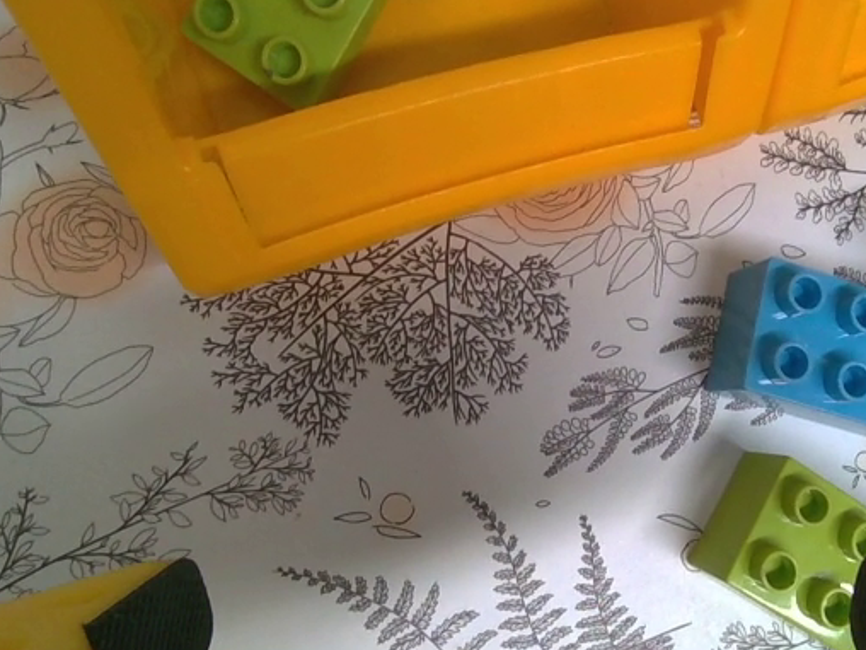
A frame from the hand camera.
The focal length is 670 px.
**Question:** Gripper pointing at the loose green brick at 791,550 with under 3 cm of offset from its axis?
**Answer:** nope

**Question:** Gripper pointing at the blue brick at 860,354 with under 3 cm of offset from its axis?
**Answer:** nope

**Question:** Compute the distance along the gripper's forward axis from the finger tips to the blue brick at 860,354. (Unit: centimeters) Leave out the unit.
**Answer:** 6.8

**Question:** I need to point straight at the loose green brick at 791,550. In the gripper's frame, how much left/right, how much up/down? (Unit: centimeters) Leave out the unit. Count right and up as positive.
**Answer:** [5.9, -3.2]

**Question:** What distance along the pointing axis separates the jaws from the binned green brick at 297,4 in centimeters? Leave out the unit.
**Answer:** 8.3

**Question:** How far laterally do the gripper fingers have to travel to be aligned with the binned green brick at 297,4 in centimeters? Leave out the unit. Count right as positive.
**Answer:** -4.7

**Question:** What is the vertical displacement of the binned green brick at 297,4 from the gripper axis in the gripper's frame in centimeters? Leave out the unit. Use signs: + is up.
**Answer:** 7.6

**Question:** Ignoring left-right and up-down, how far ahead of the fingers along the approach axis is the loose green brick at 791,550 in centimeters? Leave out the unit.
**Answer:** 4.2

